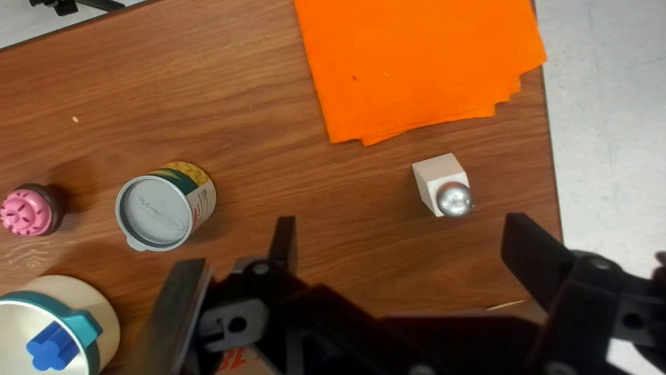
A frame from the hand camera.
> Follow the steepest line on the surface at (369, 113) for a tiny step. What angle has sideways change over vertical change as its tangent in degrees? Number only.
86
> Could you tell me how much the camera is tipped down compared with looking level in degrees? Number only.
74
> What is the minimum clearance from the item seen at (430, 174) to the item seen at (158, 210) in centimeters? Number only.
18.0
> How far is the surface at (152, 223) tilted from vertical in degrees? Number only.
89
